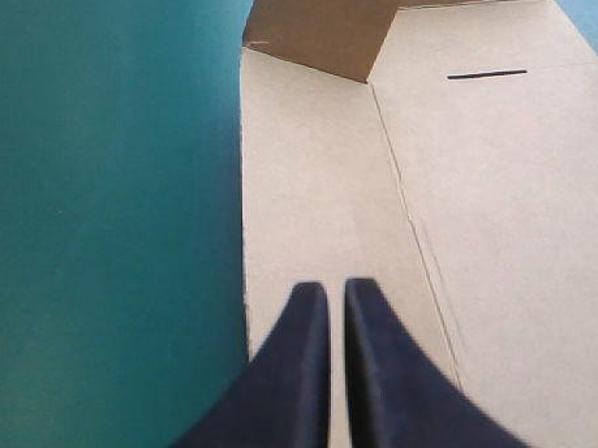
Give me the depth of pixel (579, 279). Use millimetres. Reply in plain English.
About 336 mm from the camera.

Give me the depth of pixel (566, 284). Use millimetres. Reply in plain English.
About 335 mm from the camera.

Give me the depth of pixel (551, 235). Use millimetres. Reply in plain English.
About 359 mm from the camera.

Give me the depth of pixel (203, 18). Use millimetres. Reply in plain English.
About 553 mm from the camera.

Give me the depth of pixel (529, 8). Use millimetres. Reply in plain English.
About 539 mm from the camera.

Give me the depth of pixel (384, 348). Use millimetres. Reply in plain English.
About 92 mm from the camera.

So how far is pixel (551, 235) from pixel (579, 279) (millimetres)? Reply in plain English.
The distance is about 32 mm.

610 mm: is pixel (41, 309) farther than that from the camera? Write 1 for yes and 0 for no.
0

